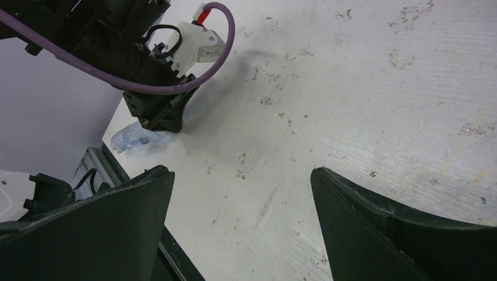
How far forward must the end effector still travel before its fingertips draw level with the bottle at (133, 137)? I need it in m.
0.211
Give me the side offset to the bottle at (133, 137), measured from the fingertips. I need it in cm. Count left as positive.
19.6
